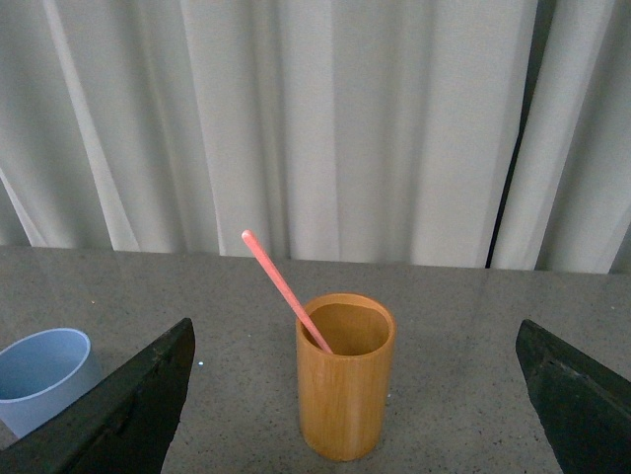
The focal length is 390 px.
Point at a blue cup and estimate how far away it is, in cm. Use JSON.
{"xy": [39, 376], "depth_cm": 36.3}
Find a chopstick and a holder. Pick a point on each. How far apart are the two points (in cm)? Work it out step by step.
Chopstick: pixel (287, 290), depth ≈ 31.0 cm
Holder: pixel (345, 405), depth ≈ 31.5 cm
Offset across the image ≈ 10.4 cm
Depth offset = 31.5 - 31.0 = 0.5 cm
Total distance = √(offset across the image² + depth offset²) = √(10.4² + 0.5²) = 10.4 cm
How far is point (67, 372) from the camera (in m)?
0.38
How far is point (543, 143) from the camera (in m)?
0.52
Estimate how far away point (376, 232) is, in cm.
63.7
